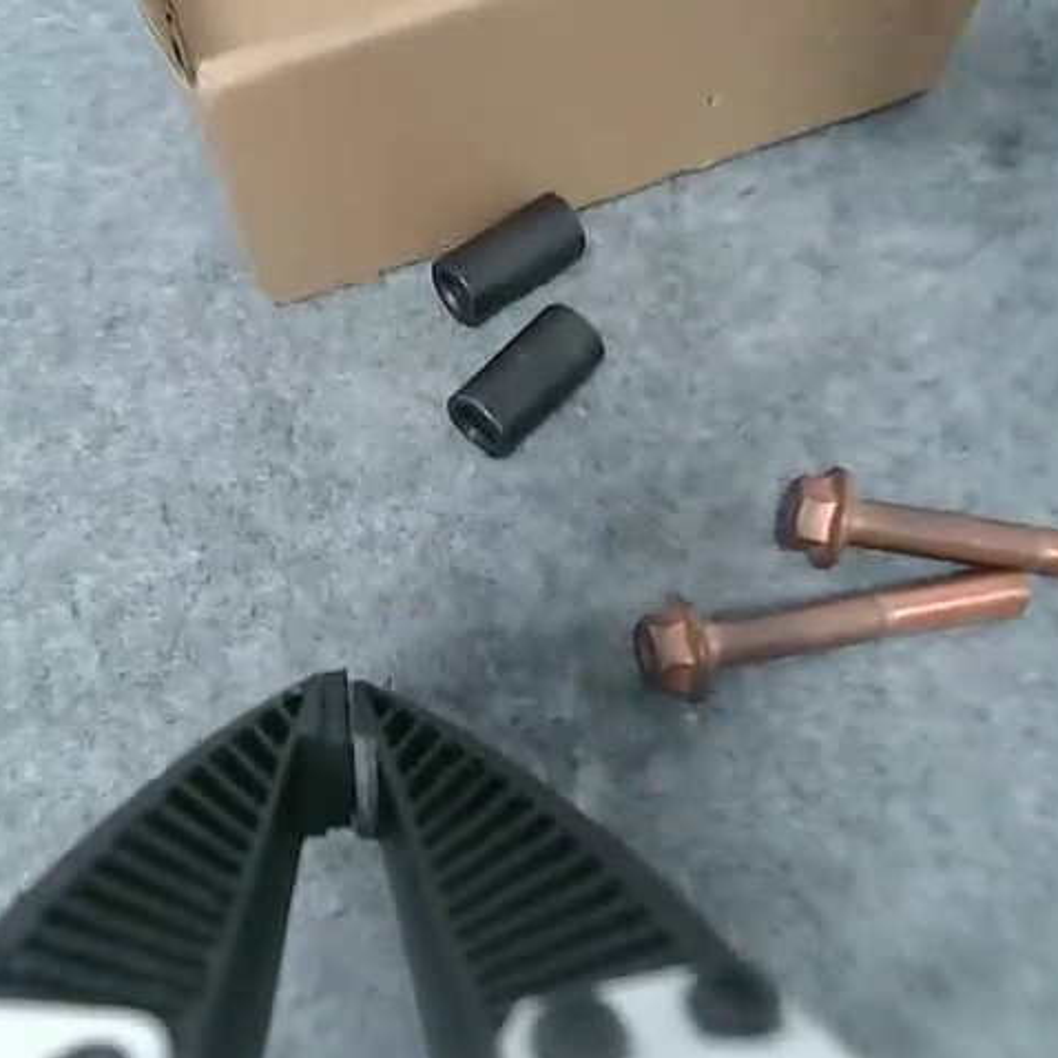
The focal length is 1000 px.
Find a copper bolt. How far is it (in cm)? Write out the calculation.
Position in the image: (682, 647)
Edges: (637, 652), (979, 626)
Apparent size = √((979 - 637)² + (652 - 626)²) = 343 px
True size ≈ 6.9 cm
Distance from the camera = focal length × true size / apparent size = 1000 × 6.9 / 343 = 20.1 cm
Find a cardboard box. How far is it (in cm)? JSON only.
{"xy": [377, 127], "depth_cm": 21.7}
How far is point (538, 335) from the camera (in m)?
0.223
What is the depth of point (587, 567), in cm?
21.2
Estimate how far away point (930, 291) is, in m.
0.237
